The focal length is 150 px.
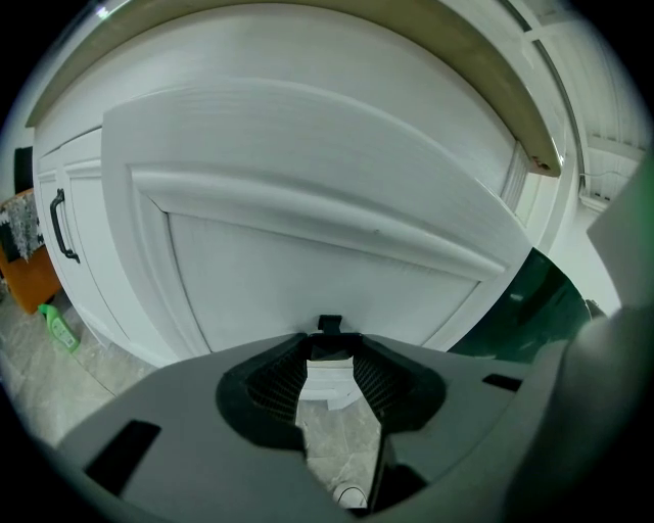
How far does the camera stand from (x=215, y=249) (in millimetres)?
96

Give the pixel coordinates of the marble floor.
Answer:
(73, 383)

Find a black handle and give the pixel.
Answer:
[57, 227]

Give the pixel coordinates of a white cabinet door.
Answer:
[92,254]

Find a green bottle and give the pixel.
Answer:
(59,326)

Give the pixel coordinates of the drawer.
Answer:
[307, 216]
